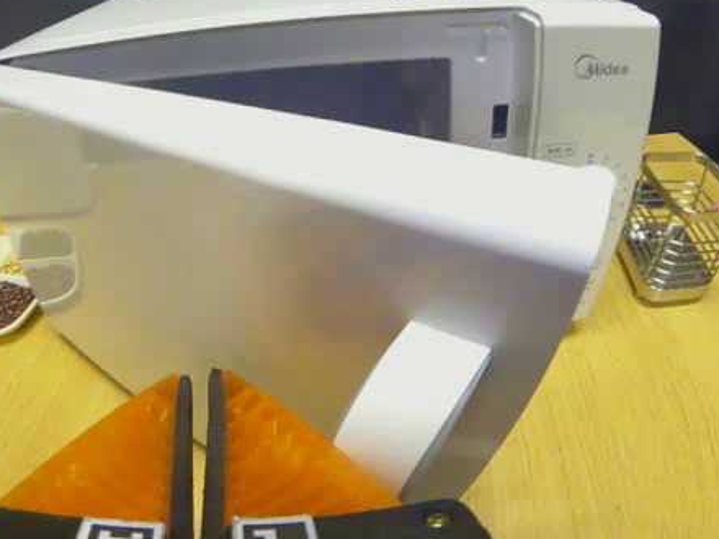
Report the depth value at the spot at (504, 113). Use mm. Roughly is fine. 256 millimeters
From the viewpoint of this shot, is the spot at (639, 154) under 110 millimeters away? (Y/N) N
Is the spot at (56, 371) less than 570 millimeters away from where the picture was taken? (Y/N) Y
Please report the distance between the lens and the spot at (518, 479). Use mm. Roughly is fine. 270 millimeters
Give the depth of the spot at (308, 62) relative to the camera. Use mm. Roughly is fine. 239 millimeters
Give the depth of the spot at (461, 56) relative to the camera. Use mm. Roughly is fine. 235 millimeters
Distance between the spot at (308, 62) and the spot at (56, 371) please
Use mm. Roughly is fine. 299 millimeters
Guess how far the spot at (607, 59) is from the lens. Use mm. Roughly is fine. 220 millimeters
